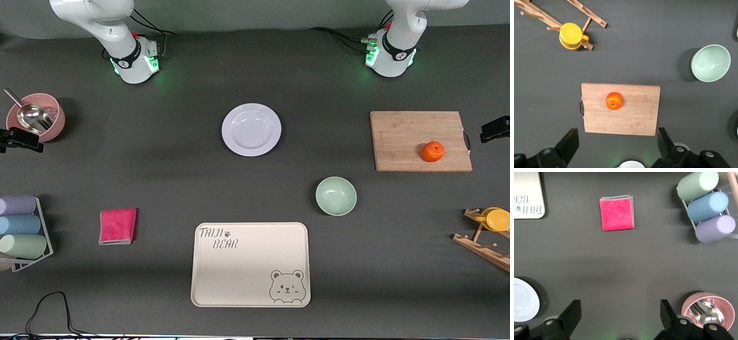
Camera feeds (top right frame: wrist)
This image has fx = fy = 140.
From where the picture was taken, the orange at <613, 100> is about 526 millimetres away.
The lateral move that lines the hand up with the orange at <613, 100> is 41 millimetres left.
